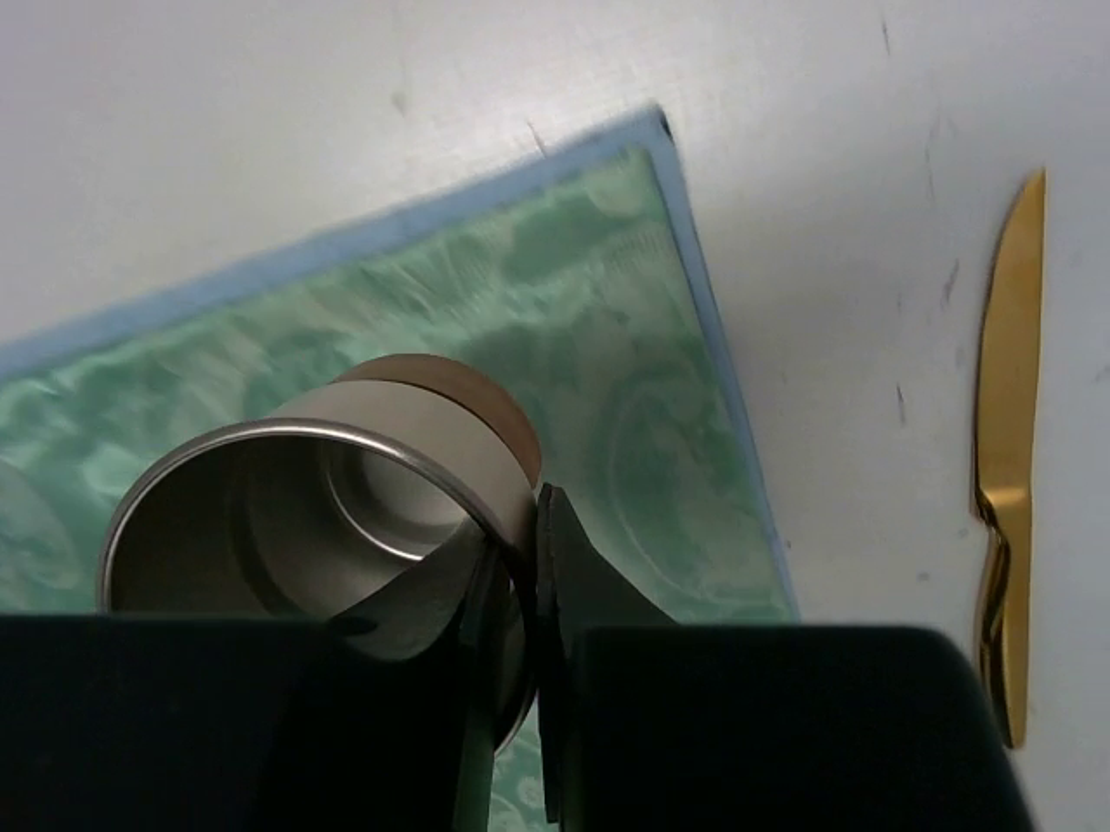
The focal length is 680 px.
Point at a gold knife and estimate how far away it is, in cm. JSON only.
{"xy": [1008, 354], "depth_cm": 22.6}
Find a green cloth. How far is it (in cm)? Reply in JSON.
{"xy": [557, 293], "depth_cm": 23.8}
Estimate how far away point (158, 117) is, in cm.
24.3
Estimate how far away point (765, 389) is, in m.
0.242
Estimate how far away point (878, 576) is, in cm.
25.8
